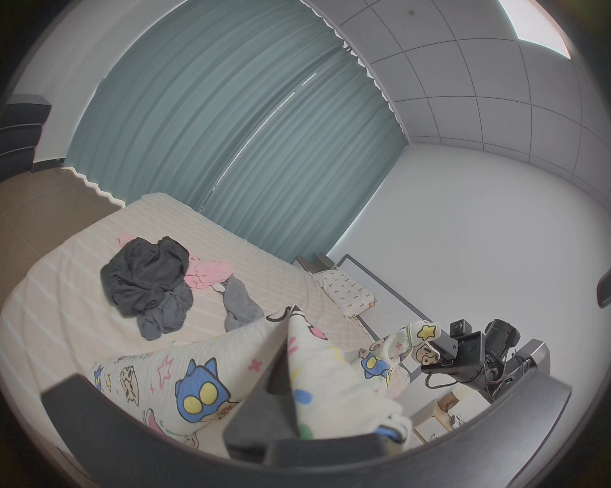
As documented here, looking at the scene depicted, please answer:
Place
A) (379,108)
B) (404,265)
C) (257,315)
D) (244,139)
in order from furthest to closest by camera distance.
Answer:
(379,108)
(404,265)
(244,139)
(257,315)

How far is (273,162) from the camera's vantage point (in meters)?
1.52

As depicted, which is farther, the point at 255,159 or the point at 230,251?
the point at 255,159

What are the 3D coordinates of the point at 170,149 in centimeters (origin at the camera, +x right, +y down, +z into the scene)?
(-116.8, -82.7, 106.4)

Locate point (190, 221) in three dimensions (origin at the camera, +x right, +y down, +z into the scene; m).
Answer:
(-0.766, -0.151, 0.970)

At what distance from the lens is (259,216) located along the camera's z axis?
1.71 m

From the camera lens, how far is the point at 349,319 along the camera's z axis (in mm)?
1364

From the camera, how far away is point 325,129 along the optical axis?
5.137 feet

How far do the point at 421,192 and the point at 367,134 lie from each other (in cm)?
99.4

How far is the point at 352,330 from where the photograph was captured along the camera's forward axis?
1175 mm

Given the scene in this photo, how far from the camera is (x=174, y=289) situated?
0.41 m

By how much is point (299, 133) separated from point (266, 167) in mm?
499

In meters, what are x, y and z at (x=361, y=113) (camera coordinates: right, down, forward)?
(0.689, -1.596, 1.625)

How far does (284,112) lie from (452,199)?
1936 mm

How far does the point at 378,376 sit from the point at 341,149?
206.6 cm

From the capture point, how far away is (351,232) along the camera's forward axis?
221.1 cm

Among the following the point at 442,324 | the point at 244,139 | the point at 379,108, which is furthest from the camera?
the point at 379,108

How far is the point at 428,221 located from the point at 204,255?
1.97 metres

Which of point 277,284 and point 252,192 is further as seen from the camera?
point 252,192

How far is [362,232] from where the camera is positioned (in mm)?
2069

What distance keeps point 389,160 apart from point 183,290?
2686 millimetres

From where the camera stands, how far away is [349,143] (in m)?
1.75

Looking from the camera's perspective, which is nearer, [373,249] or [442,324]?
[442,324]
